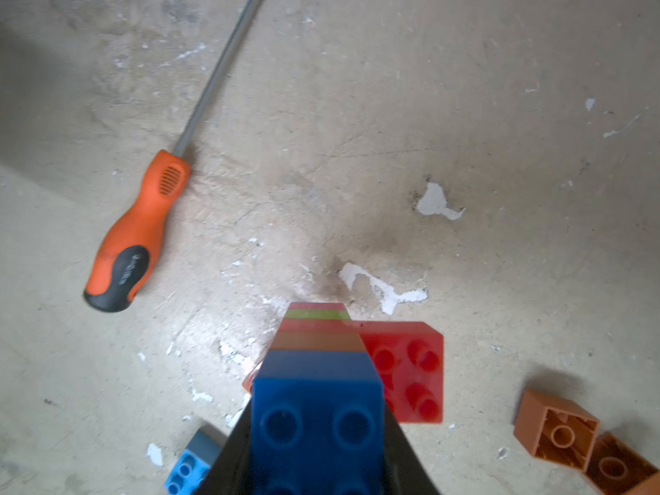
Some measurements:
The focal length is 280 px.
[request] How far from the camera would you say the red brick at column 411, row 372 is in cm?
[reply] 11.1
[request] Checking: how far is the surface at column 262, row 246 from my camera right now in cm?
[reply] 19.7
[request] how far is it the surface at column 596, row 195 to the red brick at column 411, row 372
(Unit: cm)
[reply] 18.0
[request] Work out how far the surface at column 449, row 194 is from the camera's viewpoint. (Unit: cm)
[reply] 19.3
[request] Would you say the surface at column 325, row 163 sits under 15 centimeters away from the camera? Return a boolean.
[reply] false
